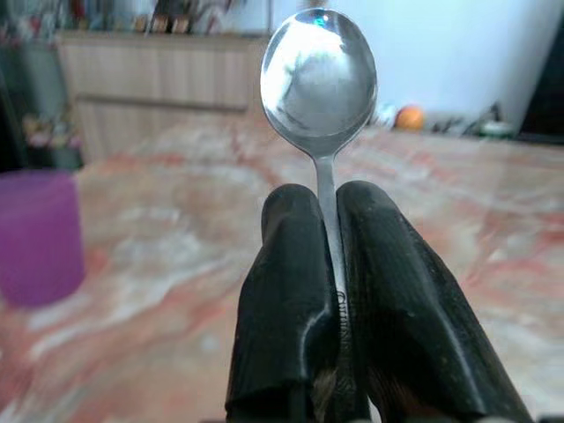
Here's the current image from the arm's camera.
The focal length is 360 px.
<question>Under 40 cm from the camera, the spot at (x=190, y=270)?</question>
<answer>yes</answer>
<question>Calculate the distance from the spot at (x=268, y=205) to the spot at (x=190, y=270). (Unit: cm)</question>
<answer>23.4 cm</answer>
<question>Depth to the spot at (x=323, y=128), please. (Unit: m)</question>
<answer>0.121 m</answer>
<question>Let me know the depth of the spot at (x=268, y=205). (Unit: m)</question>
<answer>0.096 m</answer>
